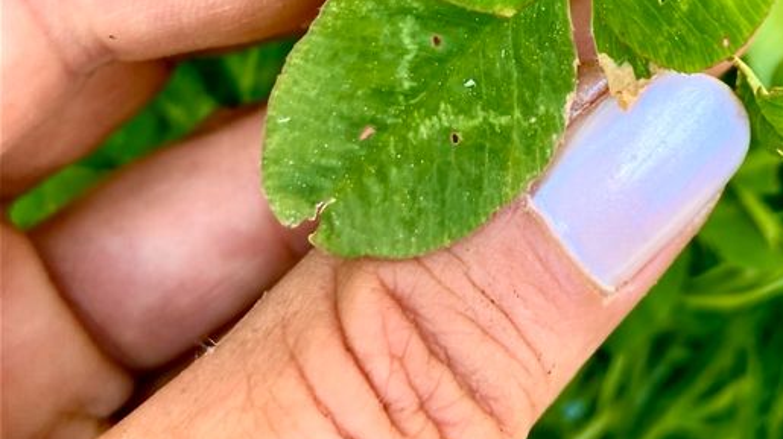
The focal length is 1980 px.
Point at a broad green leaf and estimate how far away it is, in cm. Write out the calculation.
Location: (412, 110)
Edges: (272, 204), (567, 6)
Apparent size = √((567 − 272)² + (204 − 6)²) = 355 px
True size ≈ 2.7 cm
Distance from the camera = focal length × true size / apparent size = 1980 × 2.7 / 355 = 15.1 cm
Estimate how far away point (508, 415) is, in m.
0.164
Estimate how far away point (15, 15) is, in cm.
18.1
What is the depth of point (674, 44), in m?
0.147
